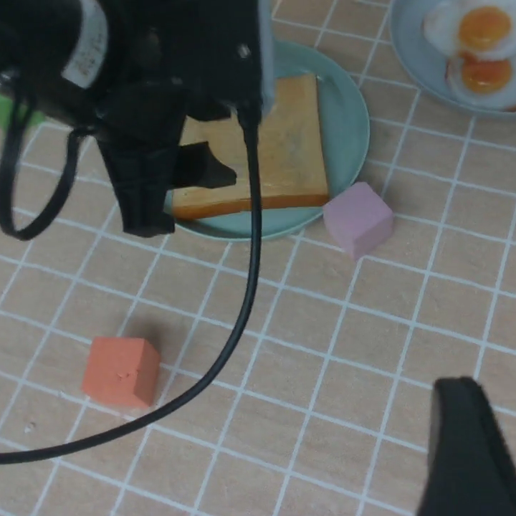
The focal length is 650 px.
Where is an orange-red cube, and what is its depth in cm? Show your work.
Pixel: (120, 373)
Endpoints: (86, 368), (159, 376)
Size in pixels = √((159 − 86)² + (376 − 368)²) = 73 px
Real size ≈ 4.7 cm
Distance = focal length × real size ÷ size in pixels = 650 × 4.7 ÷ 73 = 41.8 cm
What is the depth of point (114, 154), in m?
0.327
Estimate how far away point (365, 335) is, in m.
0.445
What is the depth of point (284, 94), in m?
0.477
